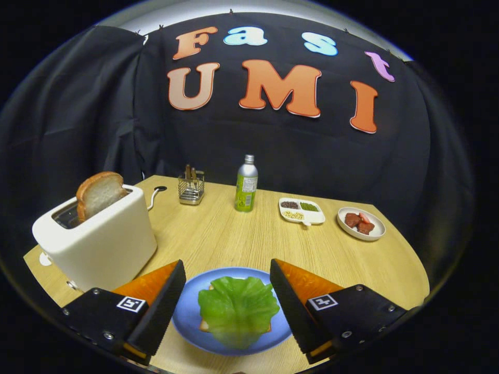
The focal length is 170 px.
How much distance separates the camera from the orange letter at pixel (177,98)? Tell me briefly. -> The camera is 30.7 in from the orange letter at pixel (177,98).
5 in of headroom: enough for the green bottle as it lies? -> No.
